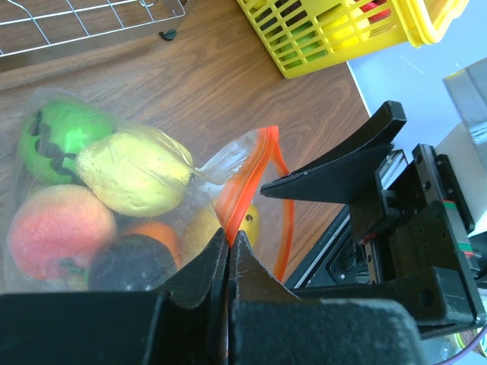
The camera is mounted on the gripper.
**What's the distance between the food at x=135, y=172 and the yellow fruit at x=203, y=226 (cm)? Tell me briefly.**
Somewhere around 7.2cm.

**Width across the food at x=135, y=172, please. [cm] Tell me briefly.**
It's about 8.7cm across.

